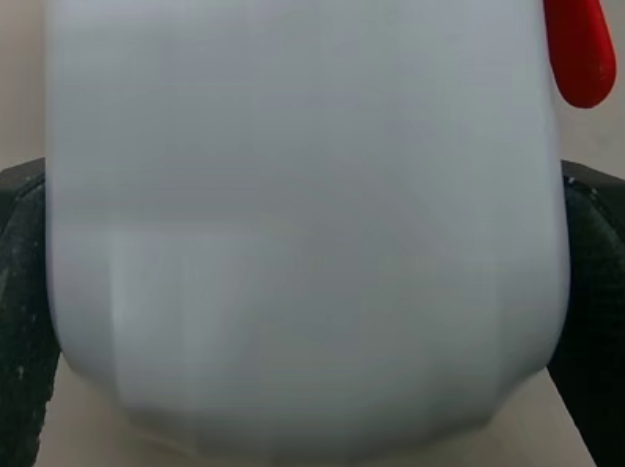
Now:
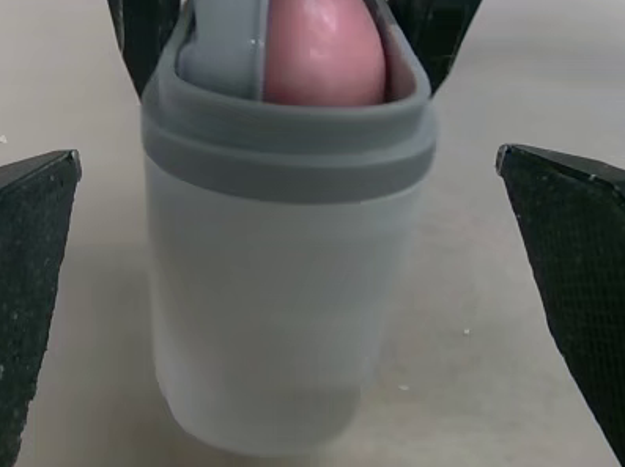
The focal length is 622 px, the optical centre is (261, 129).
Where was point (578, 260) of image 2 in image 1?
on the gripper
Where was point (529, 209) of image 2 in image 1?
on the gripper
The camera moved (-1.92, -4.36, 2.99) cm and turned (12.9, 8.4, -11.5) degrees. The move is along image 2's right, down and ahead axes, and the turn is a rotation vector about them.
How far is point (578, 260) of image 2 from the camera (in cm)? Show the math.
Match in image 1: it moves with the camera, so can't triangulate
Depth ≈ 8.0 cm
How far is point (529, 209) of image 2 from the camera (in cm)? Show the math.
Match in image 1: it moves with the camera, so can't triangulate
Depth ≈ 9.3 cm
